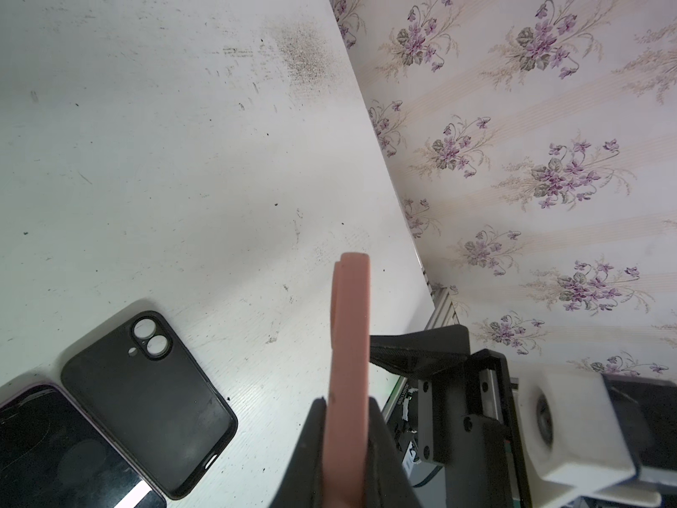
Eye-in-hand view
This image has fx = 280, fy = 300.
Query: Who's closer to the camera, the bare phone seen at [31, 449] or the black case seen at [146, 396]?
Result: the bare phone
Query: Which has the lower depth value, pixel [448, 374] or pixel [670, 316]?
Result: pixel [448, 374]
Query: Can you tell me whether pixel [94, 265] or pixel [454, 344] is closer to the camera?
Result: pixel [454, 344]
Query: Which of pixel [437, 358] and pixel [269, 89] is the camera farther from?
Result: pixel [269, 89]
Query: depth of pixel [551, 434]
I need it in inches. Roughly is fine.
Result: 4 inches
